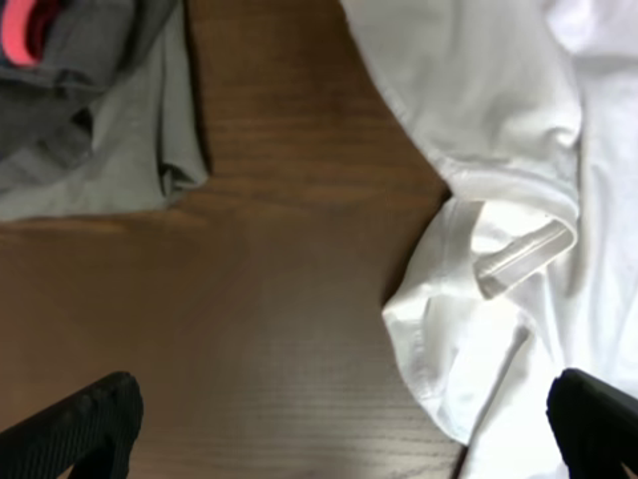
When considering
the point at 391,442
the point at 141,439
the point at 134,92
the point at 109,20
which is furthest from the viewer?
the point at 141,439

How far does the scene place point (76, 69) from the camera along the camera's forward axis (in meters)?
0.232

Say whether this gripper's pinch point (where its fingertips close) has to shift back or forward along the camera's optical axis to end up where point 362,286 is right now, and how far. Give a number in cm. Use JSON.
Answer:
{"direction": "forward", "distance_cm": 20.4}

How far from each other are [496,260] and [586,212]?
2.44 inches

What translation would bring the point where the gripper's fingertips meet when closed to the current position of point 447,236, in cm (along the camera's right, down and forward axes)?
(7.8, -3.6, 17.9)

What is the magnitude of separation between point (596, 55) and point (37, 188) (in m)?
0.379

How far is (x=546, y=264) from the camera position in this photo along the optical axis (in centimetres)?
26.6

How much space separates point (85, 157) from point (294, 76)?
147 millimetres

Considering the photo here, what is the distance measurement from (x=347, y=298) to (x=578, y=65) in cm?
21.9

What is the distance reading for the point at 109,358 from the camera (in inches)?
12.65

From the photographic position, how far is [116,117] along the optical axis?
0.281m

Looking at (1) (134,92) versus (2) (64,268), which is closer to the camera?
(1) (134,92)

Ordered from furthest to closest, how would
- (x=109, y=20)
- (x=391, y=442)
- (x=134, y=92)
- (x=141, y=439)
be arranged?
1. (x=141, y=439)
2. (x=391, y=442)
3. (x=134, y=92)
4. (x=109, y=20)

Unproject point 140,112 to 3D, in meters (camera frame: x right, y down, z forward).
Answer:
(-0.112, -0.080, 0.278)

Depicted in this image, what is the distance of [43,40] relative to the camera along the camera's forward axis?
9.31 inches

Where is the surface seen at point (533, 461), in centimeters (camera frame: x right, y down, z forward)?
(14.9, 15.4, 28.8)

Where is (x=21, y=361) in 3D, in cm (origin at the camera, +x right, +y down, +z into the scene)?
(-21.8, 9.0, 32.9)

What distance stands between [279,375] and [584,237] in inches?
8.72

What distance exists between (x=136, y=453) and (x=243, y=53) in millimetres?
297

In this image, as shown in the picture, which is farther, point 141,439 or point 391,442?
point 141,439

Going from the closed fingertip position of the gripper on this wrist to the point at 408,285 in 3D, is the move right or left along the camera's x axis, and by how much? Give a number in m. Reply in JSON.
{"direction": "right", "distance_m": 0.052}

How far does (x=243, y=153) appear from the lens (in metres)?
0.306

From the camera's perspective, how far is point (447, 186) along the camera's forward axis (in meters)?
0.291

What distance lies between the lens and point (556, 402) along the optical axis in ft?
0.291

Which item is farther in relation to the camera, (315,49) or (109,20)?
(315,49)

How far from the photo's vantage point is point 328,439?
0.305 m

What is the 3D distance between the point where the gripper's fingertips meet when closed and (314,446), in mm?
240
